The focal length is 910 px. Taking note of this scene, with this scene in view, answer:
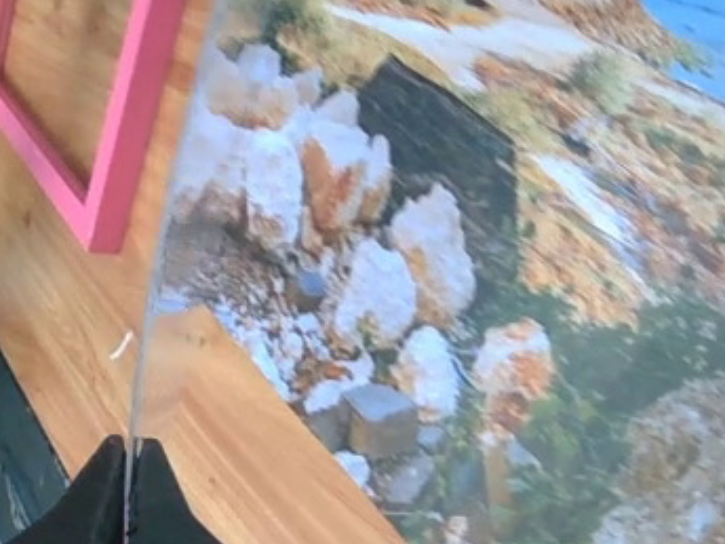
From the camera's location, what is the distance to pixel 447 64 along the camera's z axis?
31.3cm

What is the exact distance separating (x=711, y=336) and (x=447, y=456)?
0.09 m

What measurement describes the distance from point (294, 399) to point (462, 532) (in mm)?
101

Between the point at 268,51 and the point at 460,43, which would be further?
the point at 268,51

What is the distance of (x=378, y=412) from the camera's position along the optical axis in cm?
32.1

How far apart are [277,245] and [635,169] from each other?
0.542 ft

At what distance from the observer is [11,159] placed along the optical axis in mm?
706

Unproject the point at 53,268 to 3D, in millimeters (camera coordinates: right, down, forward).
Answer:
(-215, -3, 609)

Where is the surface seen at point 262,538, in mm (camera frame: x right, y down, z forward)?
(-43, 114, 381)

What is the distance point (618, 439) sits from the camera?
0.25 metres

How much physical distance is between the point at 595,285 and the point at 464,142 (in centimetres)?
6.8

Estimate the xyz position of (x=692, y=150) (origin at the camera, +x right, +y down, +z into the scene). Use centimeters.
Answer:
(7.7, -2.8, 24.3)

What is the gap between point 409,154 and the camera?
0.32 meters

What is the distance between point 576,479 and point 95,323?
0.36 meters

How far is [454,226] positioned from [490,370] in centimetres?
4.8

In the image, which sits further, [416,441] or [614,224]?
[416,441]

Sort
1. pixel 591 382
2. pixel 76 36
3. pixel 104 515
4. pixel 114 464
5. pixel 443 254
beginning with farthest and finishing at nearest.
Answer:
pixel 76 36 > pixel 443 254 > pixel 591 382 > pixel 114 464 > pixel 104 515

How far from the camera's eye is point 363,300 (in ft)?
1.10

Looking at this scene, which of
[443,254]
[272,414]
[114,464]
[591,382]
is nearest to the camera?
[114,464]

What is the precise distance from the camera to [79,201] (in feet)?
1.75

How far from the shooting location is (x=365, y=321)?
33.2cm

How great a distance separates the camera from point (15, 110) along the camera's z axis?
660 millimetres

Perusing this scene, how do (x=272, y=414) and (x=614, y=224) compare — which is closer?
(x=614, y=224)
